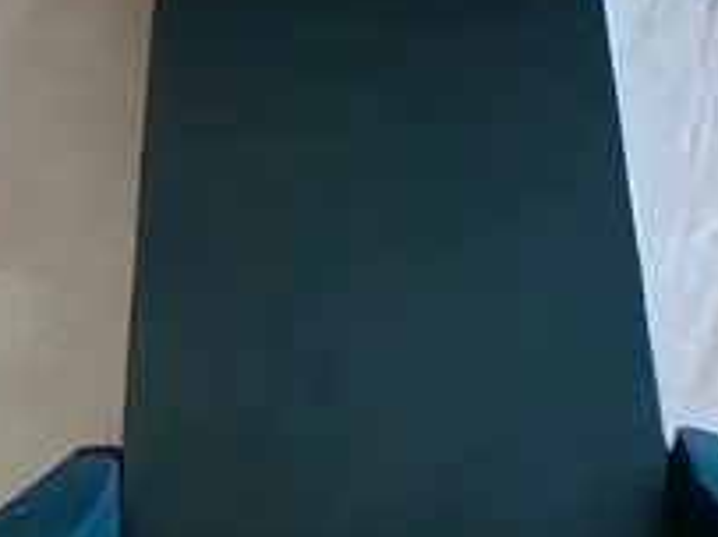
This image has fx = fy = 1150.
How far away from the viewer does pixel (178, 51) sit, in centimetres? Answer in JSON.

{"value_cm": 12.1}

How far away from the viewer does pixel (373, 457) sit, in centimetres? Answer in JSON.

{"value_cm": 10.0}

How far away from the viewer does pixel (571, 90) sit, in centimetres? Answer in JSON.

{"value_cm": 12.1}

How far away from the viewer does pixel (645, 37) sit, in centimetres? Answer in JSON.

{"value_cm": 19.9}

